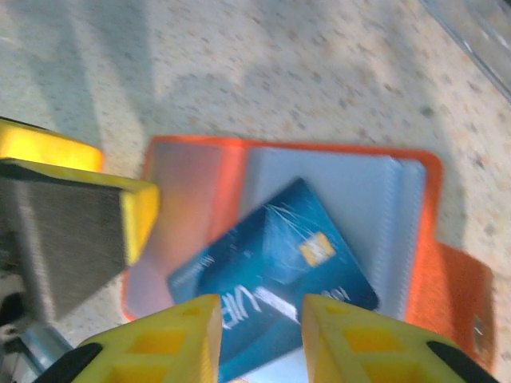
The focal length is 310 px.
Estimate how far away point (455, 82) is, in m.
0.11
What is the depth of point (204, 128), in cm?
16.1
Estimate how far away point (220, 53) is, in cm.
16.0
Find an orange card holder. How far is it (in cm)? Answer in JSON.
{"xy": [435, 264], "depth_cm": 10.5}
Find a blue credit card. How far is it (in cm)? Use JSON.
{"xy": [271, 272], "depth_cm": 13.1}
